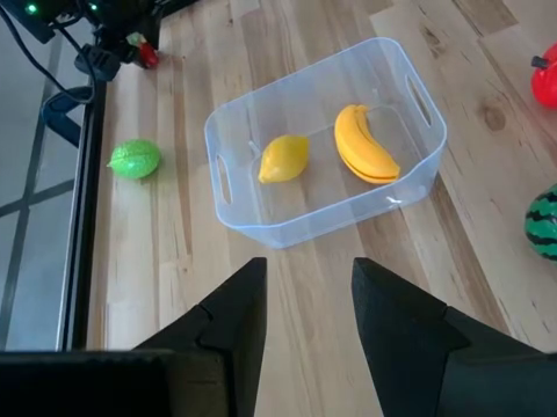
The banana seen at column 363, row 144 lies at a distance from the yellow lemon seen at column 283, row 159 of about 8 cm.
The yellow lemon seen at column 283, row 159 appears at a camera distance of 38 cm.
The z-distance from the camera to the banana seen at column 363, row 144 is 34 cm.
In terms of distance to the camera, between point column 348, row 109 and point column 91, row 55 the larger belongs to point column 91, row 55.
